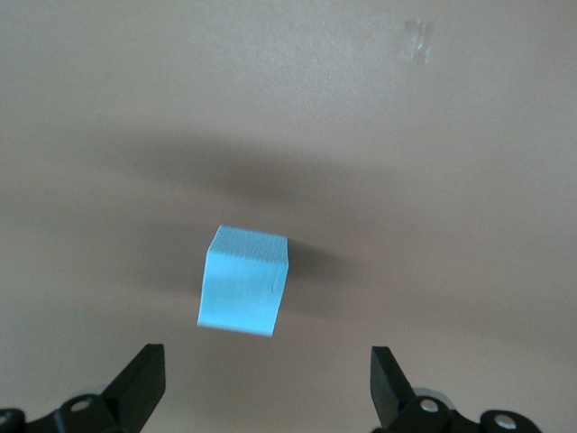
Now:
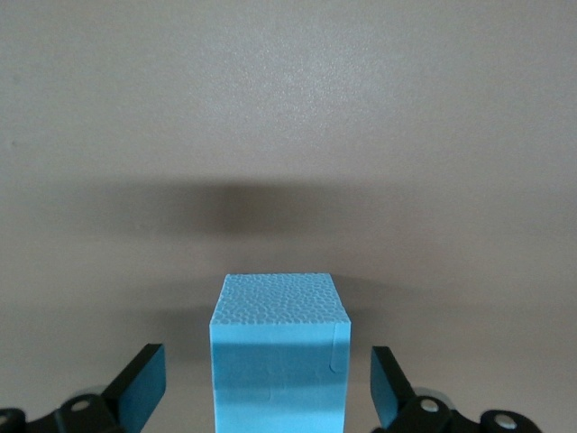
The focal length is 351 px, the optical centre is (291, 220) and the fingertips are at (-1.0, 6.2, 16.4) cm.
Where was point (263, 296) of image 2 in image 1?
[241, 243]
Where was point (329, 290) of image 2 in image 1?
[282, 247]
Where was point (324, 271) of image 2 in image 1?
[284, 235]
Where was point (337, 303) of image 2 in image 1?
[285, 255]
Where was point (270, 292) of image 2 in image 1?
[245, 241]
